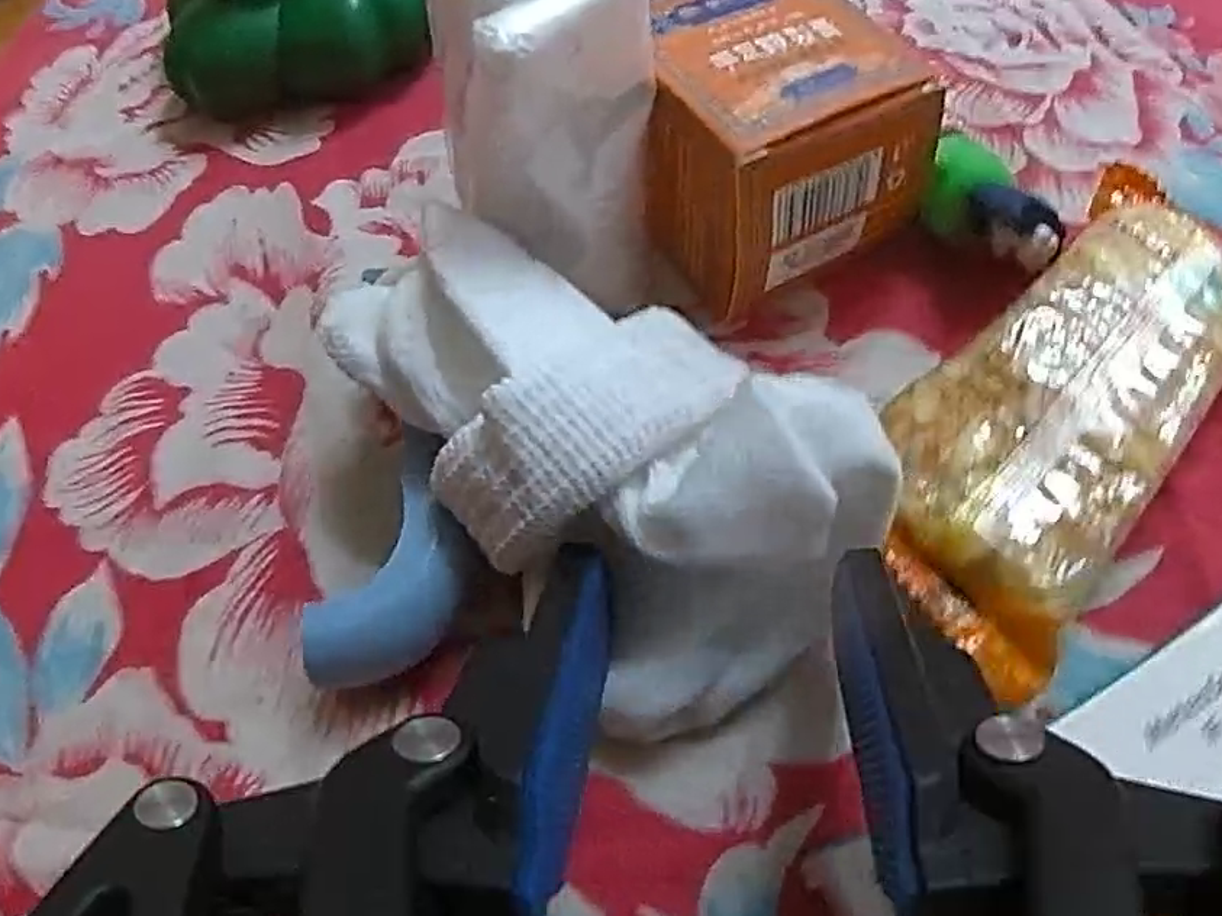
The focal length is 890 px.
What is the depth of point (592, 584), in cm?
11.0
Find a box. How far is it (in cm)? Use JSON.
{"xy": [796, 121], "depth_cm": 13.7}
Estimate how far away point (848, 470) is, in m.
0.116
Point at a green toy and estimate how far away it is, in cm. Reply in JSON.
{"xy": [321, 23], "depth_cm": 19.0}
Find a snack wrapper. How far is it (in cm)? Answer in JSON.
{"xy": [1053, 428], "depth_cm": 13.6}
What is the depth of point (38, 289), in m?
0.171
